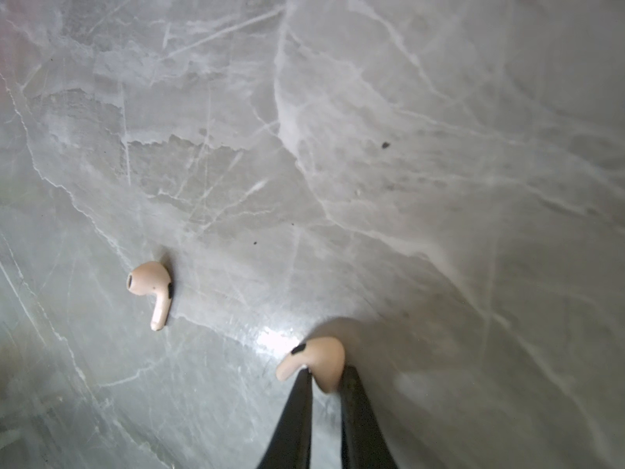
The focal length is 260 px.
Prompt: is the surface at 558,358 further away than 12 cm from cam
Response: No

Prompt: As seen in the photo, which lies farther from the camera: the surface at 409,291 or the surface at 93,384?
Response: surface at 93,384

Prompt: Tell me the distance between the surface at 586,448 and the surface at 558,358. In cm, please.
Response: 2.3

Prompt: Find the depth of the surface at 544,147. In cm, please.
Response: 7.0

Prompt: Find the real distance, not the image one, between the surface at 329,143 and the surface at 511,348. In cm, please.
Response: 8.5

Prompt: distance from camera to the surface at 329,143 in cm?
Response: 9.7

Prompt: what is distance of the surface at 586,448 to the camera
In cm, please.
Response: 7.0

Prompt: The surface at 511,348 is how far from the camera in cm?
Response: 7.6

